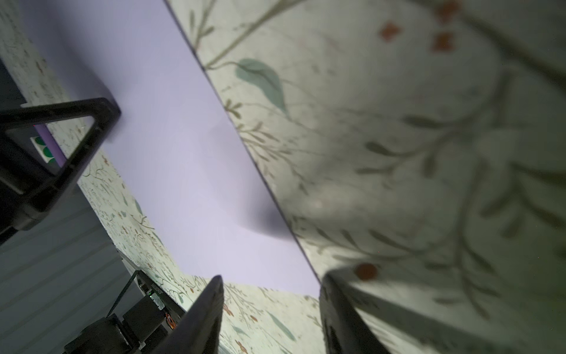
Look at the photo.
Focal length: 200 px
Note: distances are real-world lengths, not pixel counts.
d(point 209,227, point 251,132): 8.8 cm
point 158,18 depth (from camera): 8.4 cm
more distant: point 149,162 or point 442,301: point 149,162
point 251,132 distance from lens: 8.2 cm
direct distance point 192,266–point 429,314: 20.1 cm
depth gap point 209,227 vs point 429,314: 7.3 cm
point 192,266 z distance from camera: 20.7 cm
